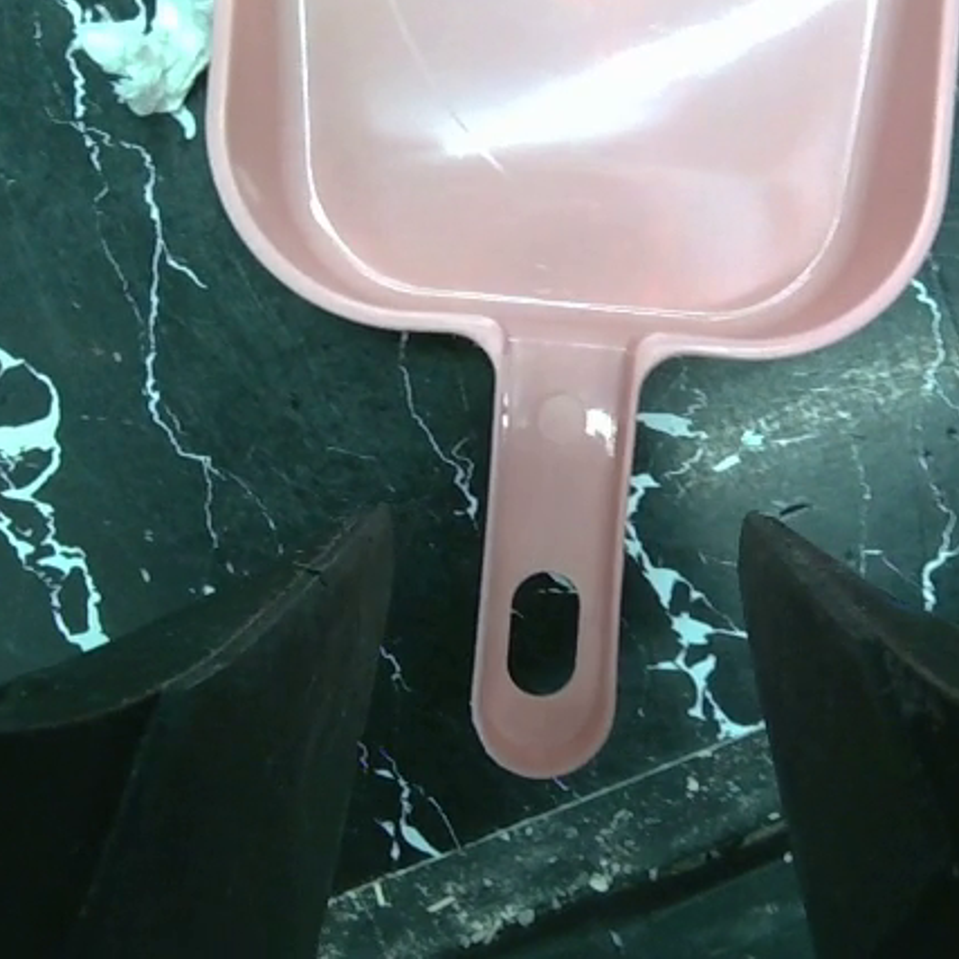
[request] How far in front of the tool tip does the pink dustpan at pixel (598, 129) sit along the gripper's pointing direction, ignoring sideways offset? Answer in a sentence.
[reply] Measured along the approach axis, the fingertips are short of the pink dustpan at pixel (598, 129) by 8.9 centimeters.
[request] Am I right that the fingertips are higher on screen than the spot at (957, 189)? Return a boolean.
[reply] False.
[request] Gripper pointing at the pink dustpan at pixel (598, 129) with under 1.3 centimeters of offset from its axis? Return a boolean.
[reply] False
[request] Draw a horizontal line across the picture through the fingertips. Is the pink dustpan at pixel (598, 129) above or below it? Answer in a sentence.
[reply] In the picture, the pink dustpan at pixel (598, 129) is above the fingertips.
